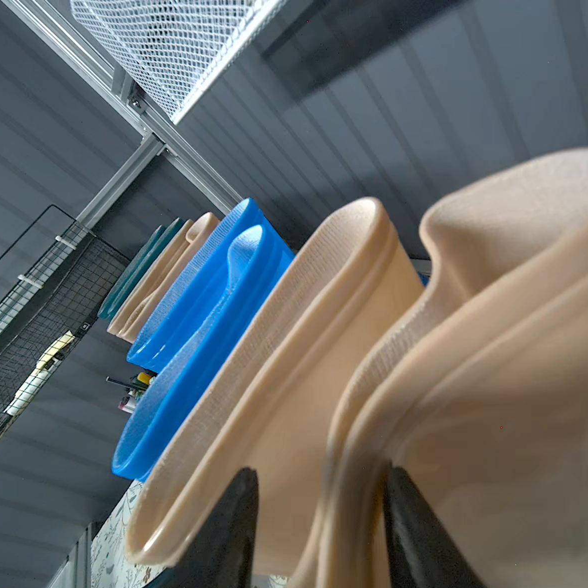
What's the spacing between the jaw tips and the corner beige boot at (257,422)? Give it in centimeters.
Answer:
The distance separating the corner beige boot at (257,422) from the fingertips is 4.5 cm.
